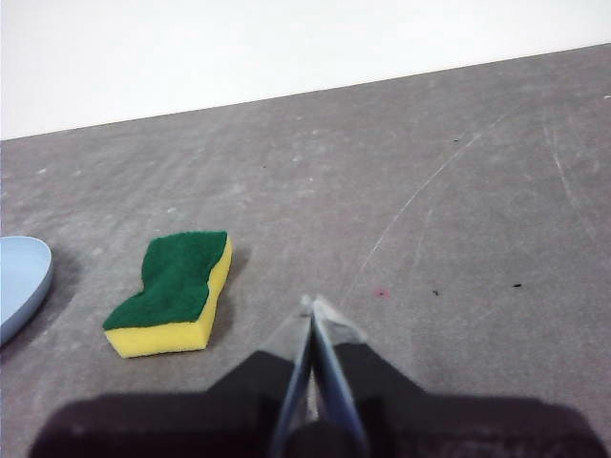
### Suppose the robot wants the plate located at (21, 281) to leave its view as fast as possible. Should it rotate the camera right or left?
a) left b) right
b

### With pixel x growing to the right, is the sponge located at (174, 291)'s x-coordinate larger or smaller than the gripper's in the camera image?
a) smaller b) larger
a

